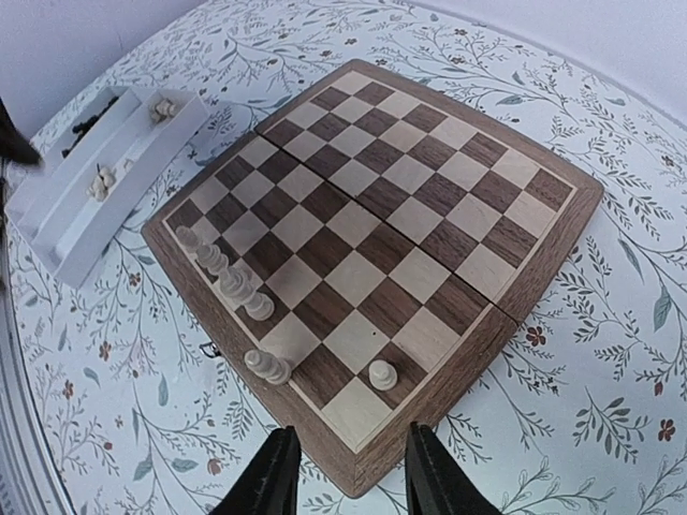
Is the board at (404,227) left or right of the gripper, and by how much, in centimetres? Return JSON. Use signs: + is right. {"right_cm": 4.0}
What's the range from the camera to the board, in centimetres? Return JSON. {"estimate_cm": 24.9}
